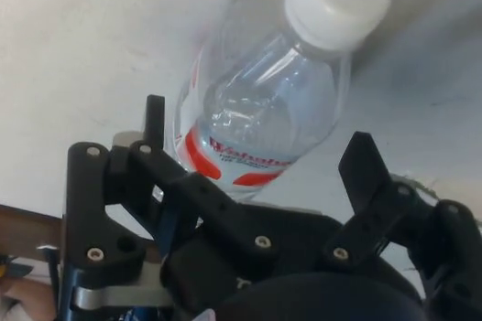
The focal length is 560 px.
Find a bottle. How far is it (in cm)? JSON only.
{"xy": [262, 101], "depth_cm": 22.2}
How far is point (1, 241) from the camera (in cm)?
104.7
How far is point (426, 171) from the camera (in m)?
0.384
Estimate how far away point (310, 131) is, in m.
0.234
